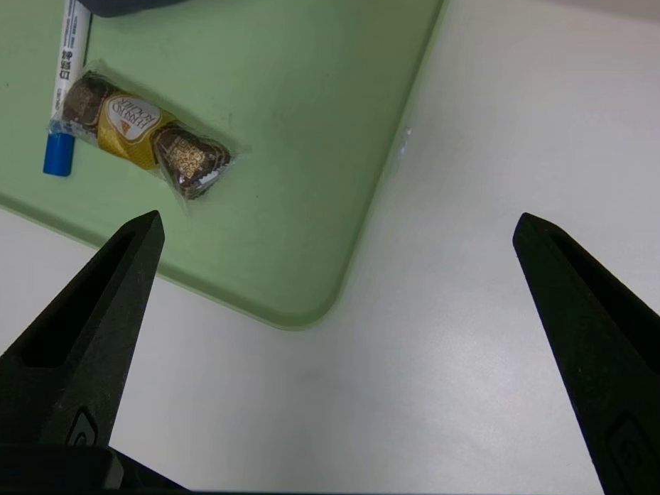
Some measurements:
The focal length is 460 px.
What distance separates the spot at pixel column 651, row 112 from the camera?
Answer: 0.254 meters.
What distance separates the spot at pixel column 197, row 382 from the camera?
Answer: 0.313 meters.
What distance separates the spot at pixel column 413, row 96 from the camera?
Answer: 0.275 meters.
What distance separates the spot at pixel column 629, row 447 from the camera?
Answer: 0.075 meters.
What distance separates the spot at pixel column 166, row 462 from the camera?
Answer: 0.322 meters.
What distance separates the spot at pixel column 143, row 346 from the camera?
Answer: 0.320 meters.
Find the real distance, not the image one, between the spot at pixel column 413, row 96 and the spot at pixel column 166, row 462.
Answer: 0.298 meters.
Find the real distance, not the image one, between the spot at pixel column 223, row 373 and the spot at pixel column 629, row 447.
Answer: 0.268 meters.
